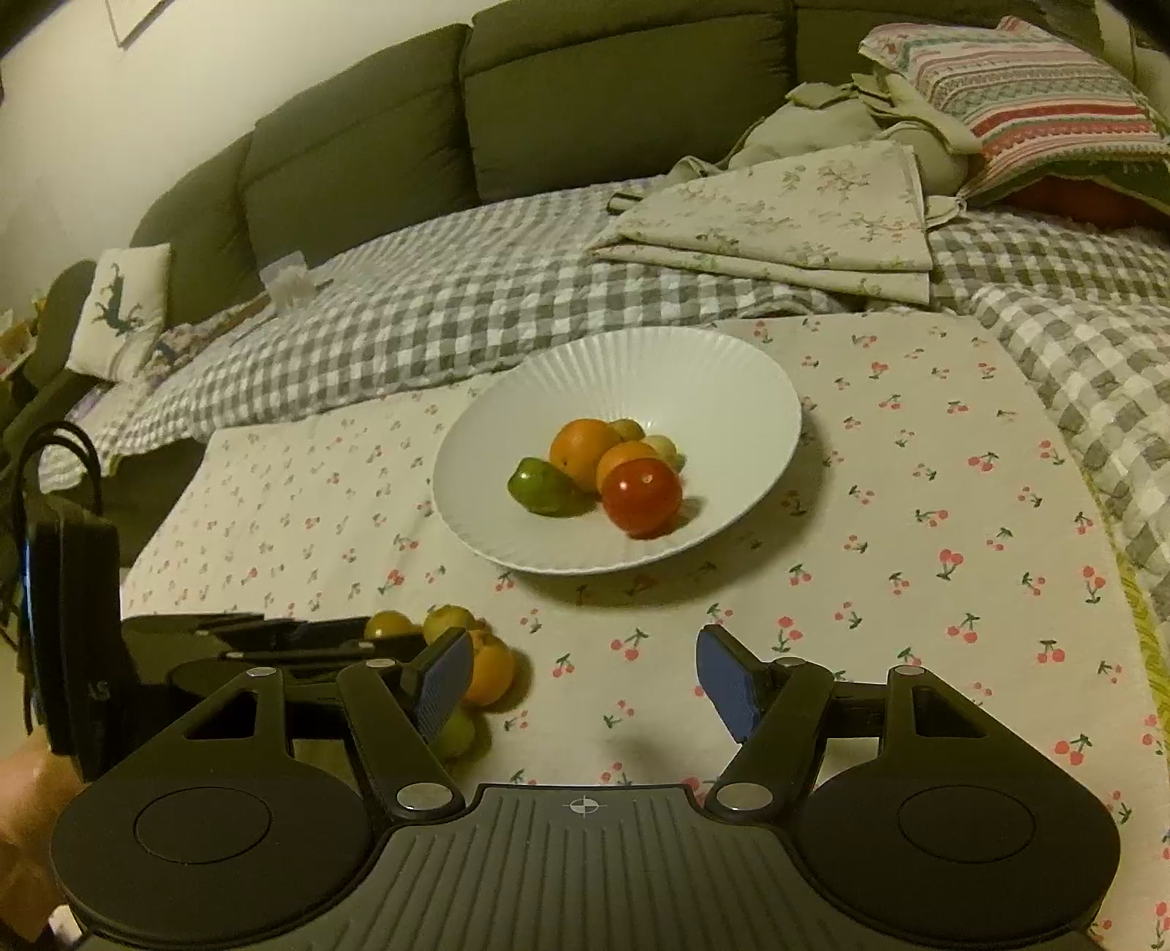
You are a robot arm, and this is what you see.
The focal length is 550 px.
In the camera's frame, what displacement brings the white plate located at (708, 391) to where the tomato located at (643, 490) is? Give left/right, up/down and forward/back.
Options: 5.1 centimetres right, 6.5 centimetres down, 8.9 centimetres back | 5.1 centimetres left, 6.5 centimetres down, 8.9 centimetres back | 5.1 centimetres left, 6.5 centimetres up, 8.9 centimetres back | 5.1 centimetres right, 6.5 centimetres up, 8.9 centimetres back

5.1 centimetres left, 6.5 centimetres down, 8.9 centimetres back

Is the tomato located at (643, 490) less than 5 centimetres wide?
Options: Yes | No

Yes

